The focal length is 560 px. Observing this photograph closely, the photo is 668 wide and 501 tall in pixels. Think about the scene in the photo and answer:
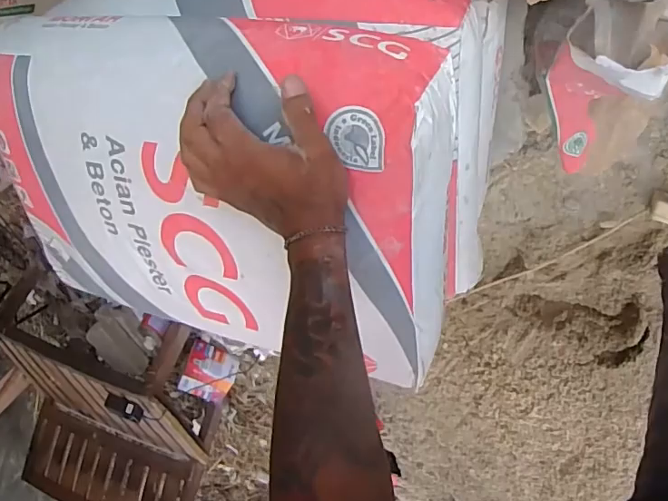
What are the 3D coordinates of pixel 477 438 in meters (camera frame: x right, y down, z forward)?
(0.319, 0.452, 1.252)

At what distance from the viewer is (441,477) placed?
58.82 inches

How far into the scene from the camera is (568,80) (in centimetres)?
60.7

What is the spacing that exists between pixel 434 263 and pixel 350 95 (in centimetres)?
16.9

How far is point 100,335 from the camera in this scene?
183.7 cm

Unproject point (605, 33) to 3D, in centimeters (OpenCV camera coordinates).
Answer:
(29.7, -25.2, 54.7)

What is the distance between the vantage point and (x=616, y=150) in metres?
0.752

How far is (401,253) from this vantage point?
1.446 ft

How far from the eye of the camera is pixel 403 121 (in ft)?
1.199

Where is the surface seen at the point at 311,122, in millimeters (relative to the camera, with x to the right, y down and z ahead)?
(-17, -80, 354)

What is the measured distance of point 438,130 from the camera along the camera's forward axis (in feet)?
1.282

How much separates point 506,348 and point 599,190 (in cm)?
39.1

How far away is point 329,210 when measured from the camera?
0.382m

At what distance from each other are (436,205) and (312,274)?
12.0cm

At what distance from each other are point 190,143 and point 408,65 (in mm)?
169

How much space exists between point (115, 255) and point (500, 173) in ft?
2.359

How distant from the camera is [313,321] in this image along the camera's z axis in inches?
14.03
